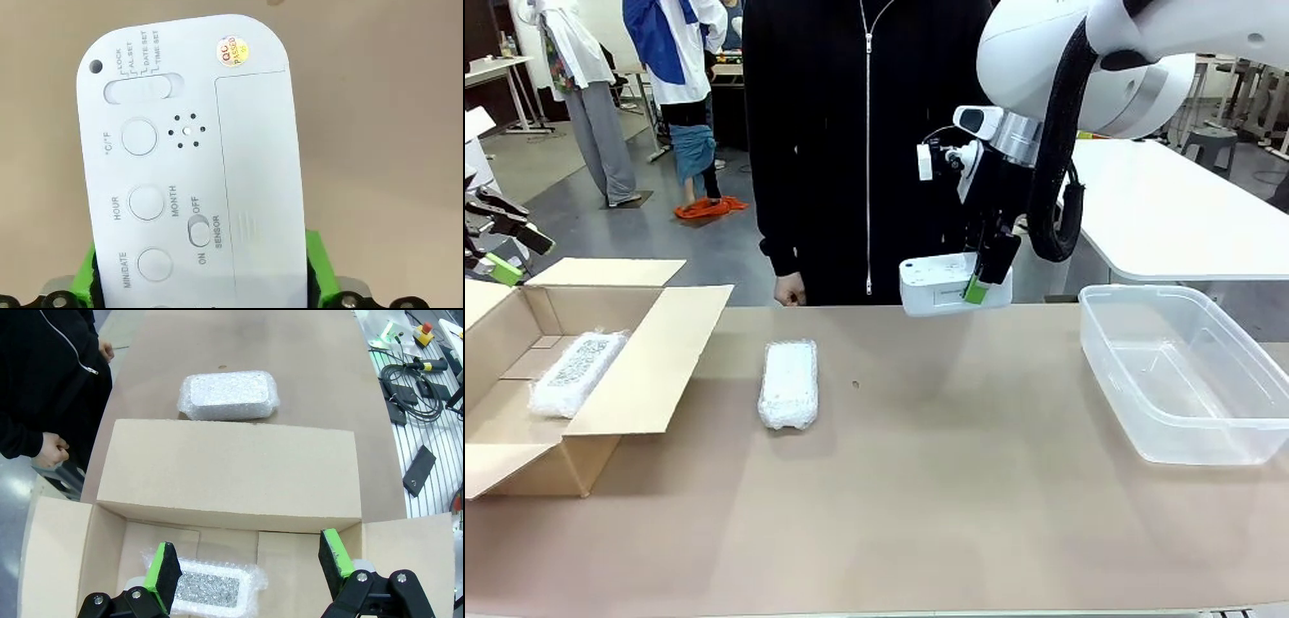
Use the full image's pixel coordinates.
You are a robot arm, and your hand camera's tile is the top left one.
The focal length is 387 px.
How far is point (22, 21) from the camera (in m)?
0.368
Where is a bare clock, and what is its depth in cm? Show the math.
Position in the image: (189, 188)
Opposite edges: (89, 212), (302, 190)
Size in the image = √((302 - 89)² + (212 - 190)²) = 214 px
Physical size ≈ 6.4 cm
Depth = focal length · physical size / size in the image = 387 · 6.4 / 214 = 11.6 cm
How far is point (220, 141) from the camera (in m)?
0.109
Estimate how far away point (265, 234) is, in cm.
11.0
